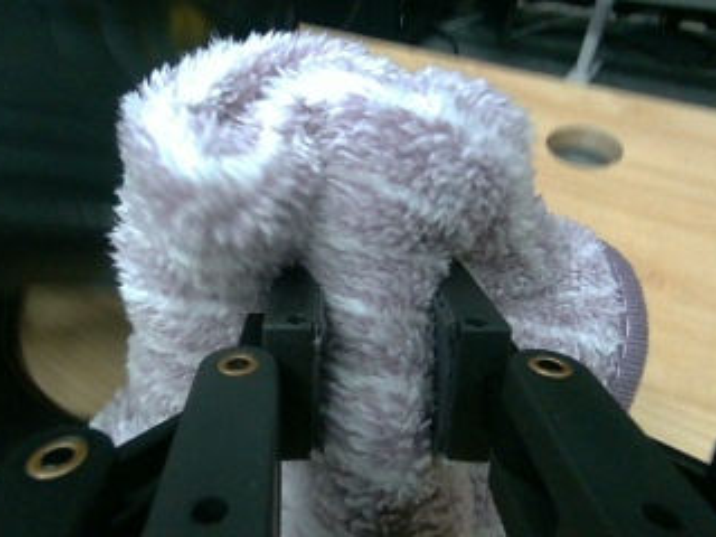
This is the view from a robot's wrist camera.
**Question:** how far the fluffy cloth at pixel <347, 202> from the spot at <401, 253>
[inches] Number only.
**Answer:** 0.5

**Question:** How far off is the fluffy cloth at pixel <347, 202> from whoever took this picture? [inches] Number only.
**Answer:** 3.5

**Question:** Please report the distance between the lens and the spot at <229, 81>. [inches] Number only.
**Answer:** 3.7

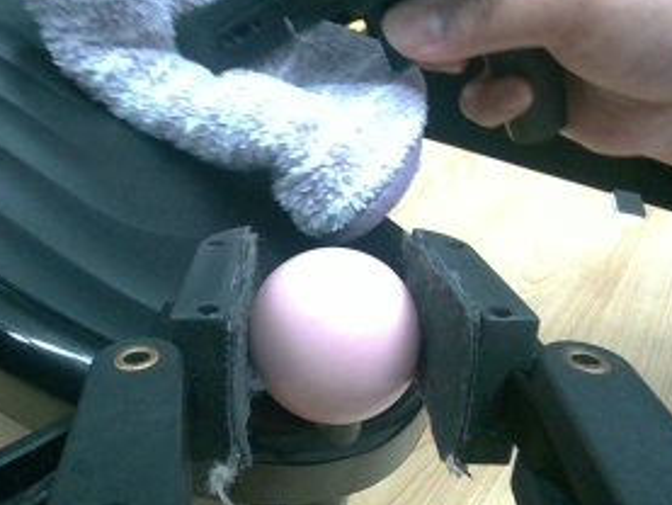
**Question:** how far the pink ball knob at pixel <331, 331> from the spot at <483, 302>
[inches] Number only.
**Answer:** 0.9

**Question:** How far off is the spot at <343, 188> from whoever took this picture? [inches] Number only.
**Answer:** 6.5

**Question:** Please report the distance between the lens and the pink ball knob at pixel <331, 331>. [inches] Number only.
**Answer:** 3.4

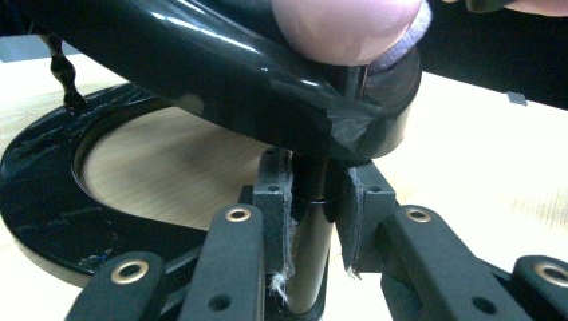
**Question:** how far the black post at pixel <311, 234> from the spot at <232, 149>
[inches] Number only.
**Answer:** 6.5

**Question:** How far off is the black post at pixel <311, 234> from whoever took this picture? [inches] Number only.
**Answer:** 3.7

**Question:** Please report the distance between the lens and the spot at <232, 149>. [inches] Number only.
**Answer:** 9.8

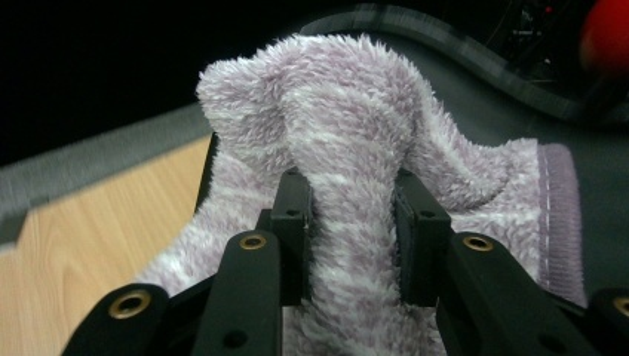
**Question:** how far the purple cloth at pixel <349, 149> from the spot at <309, 257>
[inches] Number only.
**Answer:** 1.3

**Question:** How far off is the spot at <389, 226> from whoever took this picture? [inches] Number only.
**Answer:** 3.5

**Question:** Please report the distance between the lens and the spot at <309, 257>. [inches] Number only.
**Answer:** 3.4

